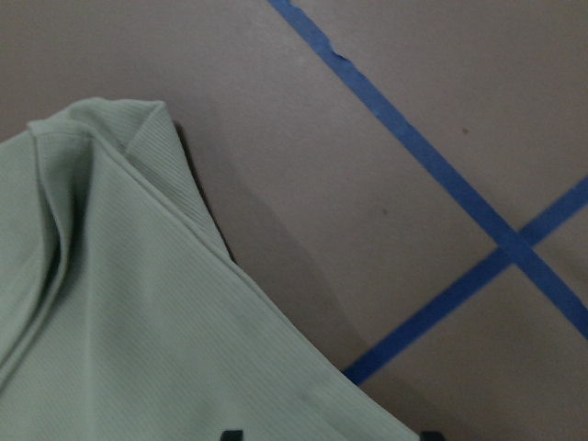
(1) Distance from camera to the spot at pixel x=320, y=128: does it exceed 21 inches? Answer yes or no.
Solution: No.
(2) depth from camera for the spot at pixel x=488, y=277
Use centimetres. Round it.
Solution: It's 20 centimetres away.
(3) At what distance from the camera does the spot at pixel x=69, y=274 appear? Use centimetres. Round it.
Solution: 24 centimetres or so.
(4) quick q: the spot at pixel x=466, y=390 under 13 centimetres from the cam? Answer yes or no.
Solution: No.
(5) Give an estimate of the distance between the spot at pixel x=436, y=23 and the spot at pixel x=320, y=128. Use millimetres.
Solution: Approximately 79 millimetres.
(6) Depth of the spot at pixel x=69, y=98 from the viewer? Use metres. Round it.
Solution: Approximately 0.26 metres.
